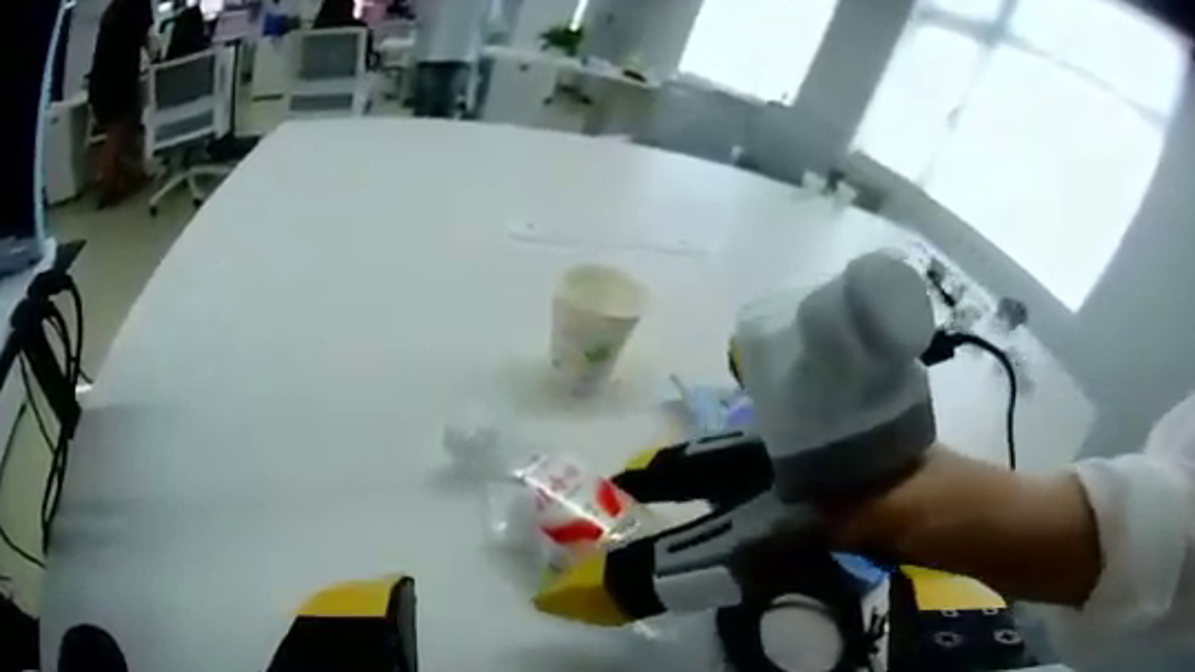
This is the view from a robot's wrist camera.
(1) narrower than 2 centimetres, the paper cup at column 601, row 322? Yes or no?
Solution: no
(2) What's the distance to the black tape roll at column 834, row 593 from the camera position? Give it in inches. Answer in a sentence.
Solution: The black tape roll at column 834, row 593 lies at roughly 11.2 inches from the camera.
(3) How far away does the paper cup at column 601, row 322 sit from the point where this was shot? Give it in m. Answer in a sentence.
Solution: The distance from the camera to the paper cup at column 601, row 322 is 0.323 metres.
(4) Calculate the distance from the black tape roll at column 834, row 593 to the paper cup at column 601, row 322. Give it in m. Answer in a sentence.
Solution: The Euclidean distance from the black tape roll at column 834, row 593 to the paper cup at column 601, row 322 measures 0.252 metres.
